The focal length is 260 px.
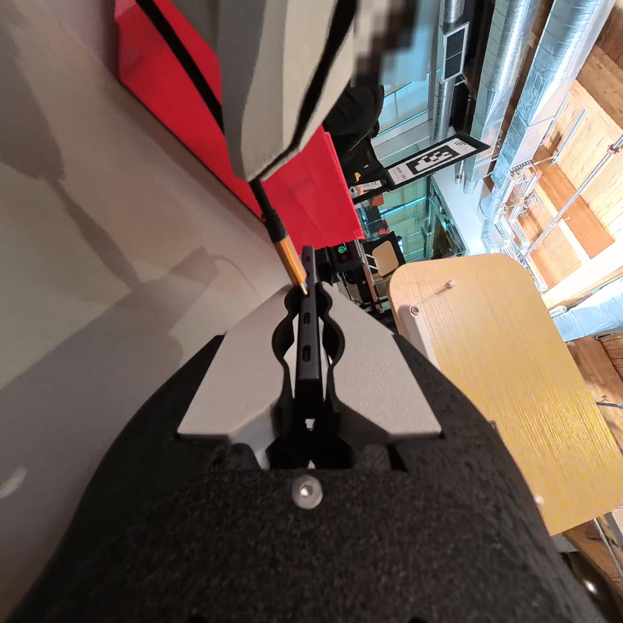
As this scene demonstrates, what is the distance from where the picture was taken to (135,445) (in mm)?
61

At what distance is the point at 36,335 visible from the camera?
8.7cm

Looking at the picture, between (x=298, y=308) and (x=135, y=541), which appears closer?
(x=135, y=541)

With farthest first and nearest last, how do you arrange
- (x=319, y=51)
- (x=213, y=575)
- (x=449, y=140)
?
1. (x=449, y=140)
2. (x=319, y=51)
3. (x=213, y=575)

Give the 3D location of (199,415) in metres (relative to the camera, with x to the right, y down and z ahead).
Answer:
(-0.029, 0.027, 0.068)

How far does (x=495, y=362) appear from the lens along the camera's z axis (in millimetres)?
342

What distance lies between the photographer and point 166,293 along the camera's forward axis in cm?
14.3

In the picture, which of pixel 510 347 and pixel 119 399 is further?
pixel 510 347

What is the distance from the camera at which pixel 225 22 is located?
0.061 metres

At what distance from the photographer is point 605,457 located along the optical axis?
319 mm

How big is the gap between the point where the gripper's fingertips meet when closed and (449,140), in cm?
118.1

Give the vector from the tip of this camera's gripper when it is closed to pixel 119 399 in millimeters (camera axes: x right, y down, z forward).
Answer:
(-76, 51, -48)

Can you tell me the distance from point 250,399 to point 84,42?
218mm

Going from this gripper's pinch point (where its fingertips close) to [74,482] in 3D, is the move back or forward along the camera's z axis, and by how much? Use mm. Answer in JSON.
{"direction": "back", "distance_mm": 68}

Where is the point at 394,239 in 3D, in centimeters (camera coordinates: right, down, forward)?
(87.6, -76.0, 275.0)

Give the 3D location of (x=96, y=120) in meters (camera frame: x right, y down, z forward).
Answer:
(-0.112, -0.099, 0.136)

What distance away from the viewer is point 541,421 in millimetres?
323

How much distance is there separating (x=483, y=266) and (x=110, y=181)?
1.458 ft

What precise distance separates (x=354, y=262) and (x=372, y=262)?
8.274 ft

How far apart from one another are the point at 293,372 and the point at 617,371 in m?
5.728

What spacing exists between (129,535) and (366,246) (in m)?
3.202

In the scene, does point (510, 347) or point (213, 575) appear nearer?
point (213, 575)

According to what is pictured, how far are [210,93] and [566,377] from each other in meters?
0.485

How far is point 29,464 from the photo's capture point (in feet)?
0.250

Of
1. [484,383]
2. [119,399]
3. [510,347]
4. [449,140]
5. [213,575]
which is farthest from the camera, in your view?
[449,140]

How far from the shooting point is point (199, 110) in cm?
18.0

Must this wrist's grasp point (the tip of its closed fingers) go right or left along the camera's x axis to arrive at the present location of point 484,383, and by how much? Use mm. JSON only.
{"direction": "right", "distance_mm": 220}
